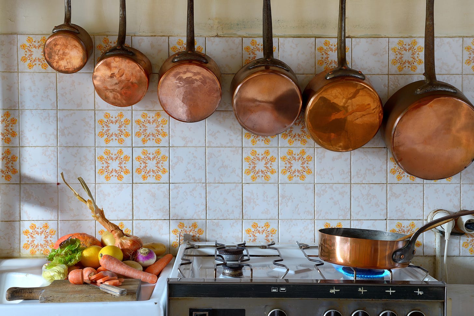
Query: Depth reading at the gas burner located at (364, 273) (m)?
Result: 1.15 m
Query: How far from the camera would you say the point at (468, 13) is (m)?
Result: 1.38 m
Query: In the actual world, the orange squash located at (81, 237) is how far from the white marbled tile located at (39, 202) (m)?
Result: 0.18 m
